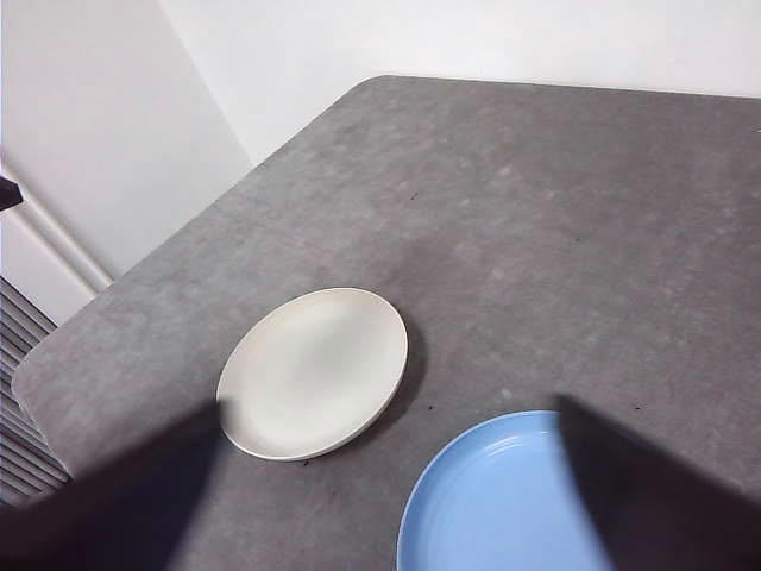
- depth of the blue plate at (511, 506): 392 mm
- sensor-to-white plate at (315, 372) distance: 549 mm
- the white plate at (315, 372) width: 200 mm
